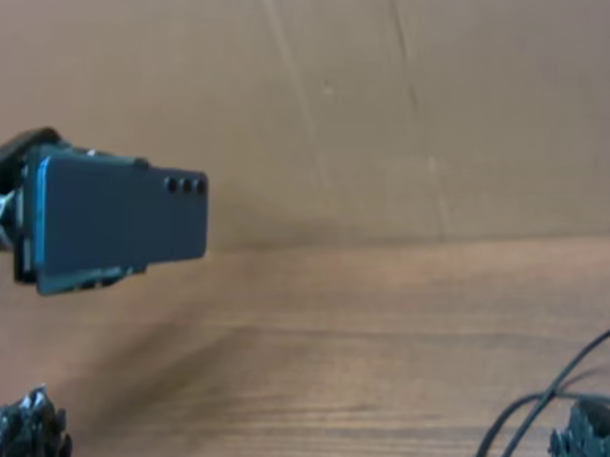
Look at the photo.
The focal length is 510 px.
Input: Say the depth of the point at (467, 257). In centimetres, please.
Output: 61.5 cm.
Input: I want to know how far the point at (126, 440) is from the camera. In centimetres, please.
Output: 57.0 cm.
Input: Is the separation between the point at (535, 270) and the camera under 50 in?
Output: Yes.
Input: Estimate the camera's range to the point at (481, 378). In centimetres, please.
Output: 47.5 cm.
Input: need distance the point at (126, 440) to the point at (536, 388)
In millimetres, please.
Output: 434 mm.
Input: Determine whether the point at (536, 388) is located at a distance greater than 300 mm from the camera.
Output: Yes.
